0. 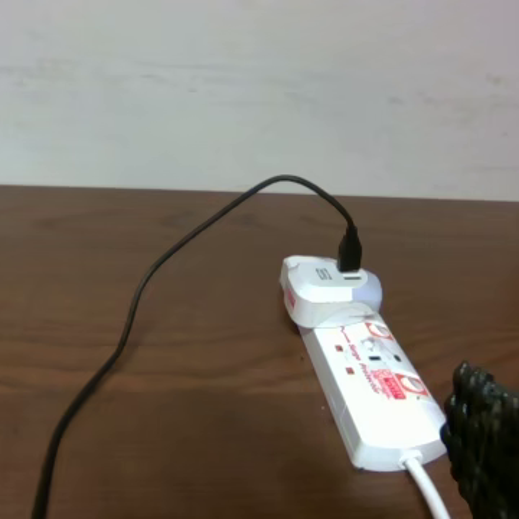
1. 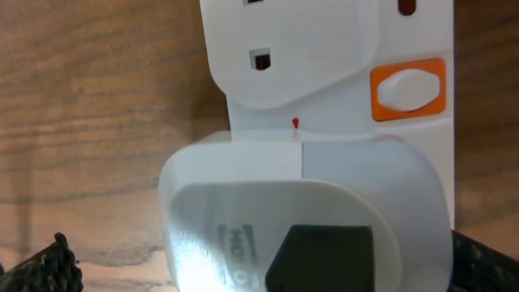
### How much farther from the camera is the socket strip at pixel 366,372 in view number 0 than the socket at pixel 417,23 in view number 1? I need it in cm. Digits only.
21.9

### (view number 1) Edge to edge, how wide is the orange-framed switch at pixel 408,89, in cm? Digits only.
2.1

